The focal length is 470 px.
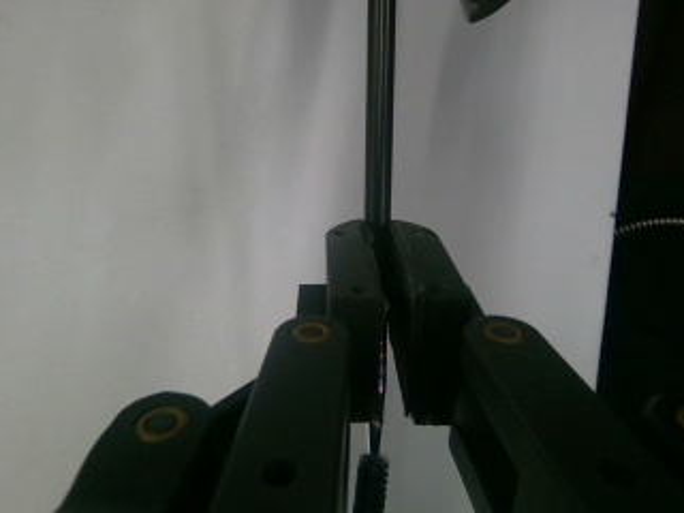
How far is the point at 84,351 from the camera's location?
0.508 ft

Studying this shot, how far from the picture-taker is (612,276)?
0.192 meters

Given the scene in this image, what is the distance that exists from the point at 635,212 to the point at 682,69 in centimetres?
5.9

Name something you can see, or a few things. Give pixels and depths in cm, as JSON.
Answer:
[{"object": "stick", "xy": [377, 105], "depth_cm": 10.0}]

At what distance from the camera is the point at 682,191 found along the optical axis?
0.187m

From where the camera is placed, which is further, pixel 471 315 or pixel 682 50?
pixel 682 50

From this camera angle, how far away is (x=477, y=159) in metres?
0.179

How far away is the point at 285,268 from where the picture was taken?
0.547 ft

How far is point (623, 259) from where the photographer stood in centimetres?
19.1

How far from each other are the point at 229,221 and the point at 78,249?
0.051 metres

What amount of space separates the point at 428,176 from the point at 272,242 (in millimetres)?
63

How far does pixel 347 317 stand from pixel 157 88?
0.122 metres

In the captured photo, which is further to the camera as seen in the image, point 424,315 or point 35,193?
point 35,193

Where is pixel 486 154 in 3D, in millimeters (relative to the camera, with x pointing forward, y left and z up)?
(179, -55, 39)

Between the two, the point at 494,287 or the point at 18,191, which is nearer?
the point at 18,191

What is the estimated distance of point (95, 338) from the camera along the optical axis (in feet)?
0.510

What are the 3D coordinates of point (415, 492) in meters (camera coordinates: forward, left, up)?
(0.178, -0.028, -0.091)

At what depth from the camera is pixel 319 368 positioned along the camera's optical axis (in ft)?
0.215
